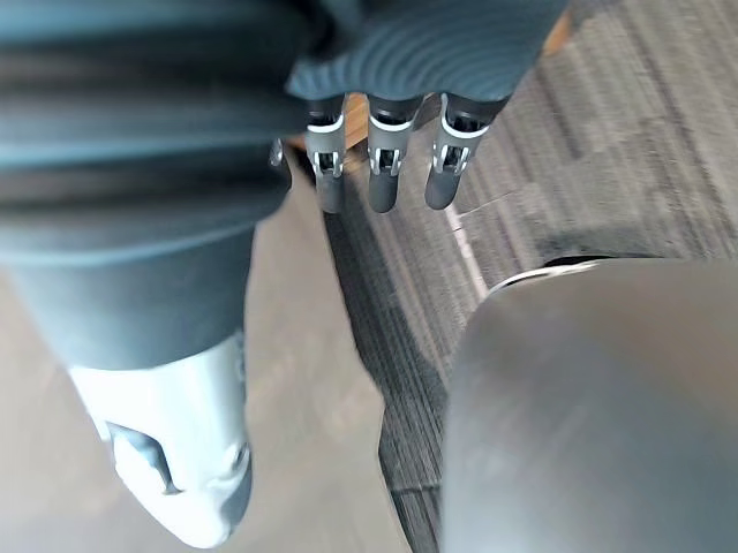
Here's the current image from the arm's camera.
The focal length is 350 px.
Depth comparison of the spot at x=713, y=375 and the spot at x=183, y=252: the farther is the spot at x=713, y=375.
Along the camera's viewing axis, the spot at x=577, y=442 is 4.8 inches out.
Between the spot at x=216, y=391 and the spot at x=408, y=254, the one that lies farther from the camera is the spot at x=408, y=254.
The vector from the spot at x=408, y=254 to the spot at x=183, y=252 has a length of 29.3 inches.
